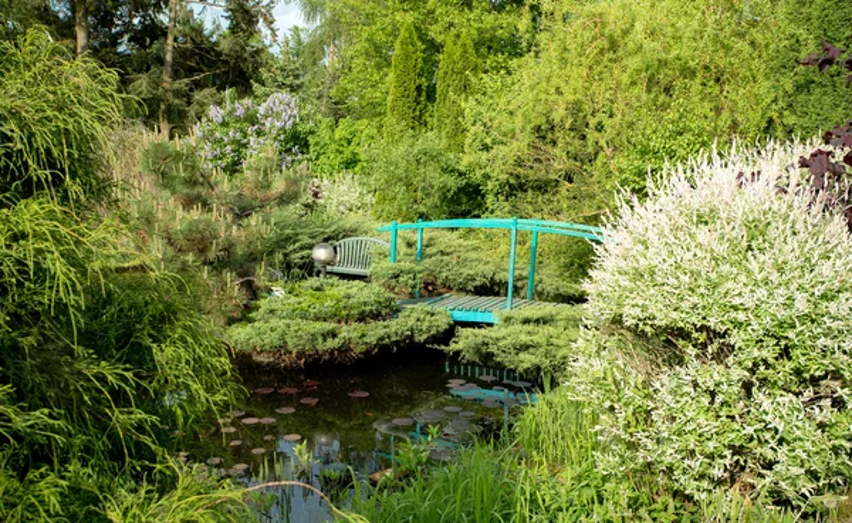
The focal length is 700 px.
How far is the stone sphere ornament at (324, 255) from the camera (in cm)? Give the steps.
Opposite edges: (311, 254), (336, 254)
Physical size ≈ 31.5 cm
Size in the image = 336 − 311 = 25 px
Depth = focal length × physical size / size in the image = 700 × 31.5 / 25 = 882.0 cm
